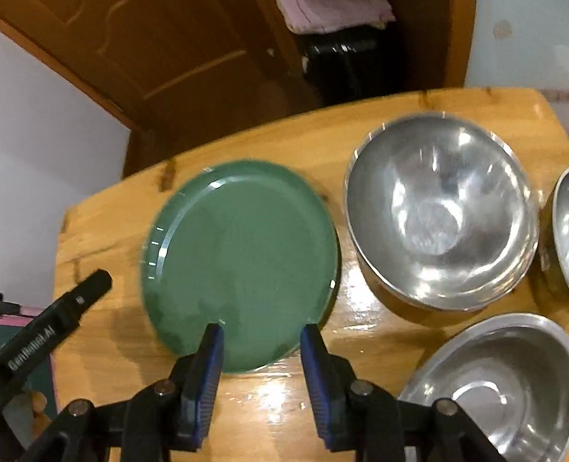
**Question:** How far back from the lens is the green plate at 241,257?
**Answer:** 9.2 in

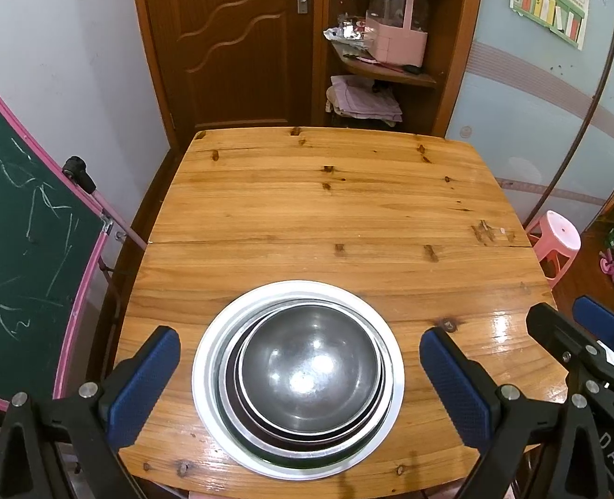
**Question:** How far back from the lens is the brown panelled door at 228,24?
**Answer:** 40.2 in

